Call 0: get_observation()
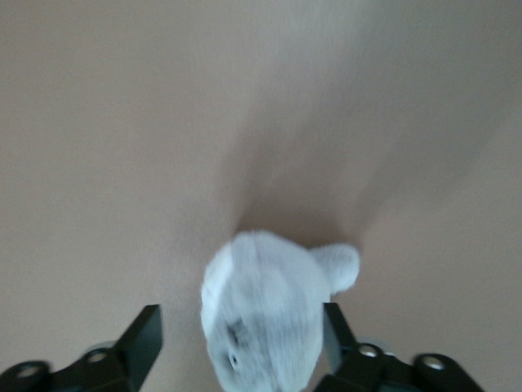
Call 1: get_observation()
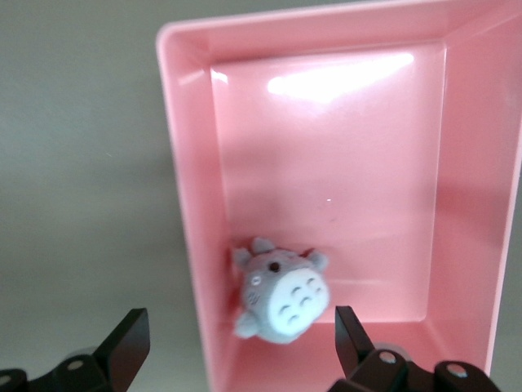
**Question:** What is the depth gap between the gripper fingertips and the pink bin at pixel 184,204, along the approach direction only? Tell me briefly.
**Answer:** 8.5 cm ahead.

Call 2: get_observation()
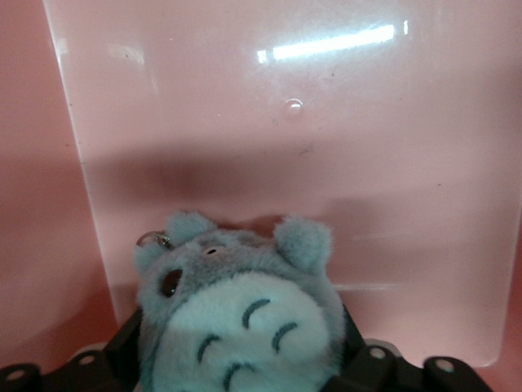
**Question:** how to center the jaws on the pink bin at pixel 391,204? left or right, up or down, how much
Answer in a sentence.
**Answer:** Shift it 7.5 cm right and 5.7 cm up.

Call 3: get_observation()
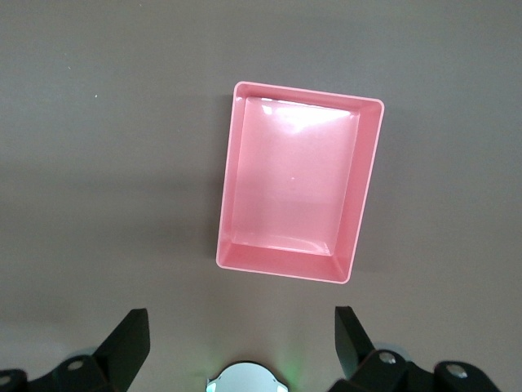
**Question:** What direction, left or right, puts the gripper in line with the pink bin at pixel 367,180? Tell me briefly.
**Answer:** Easy: right.

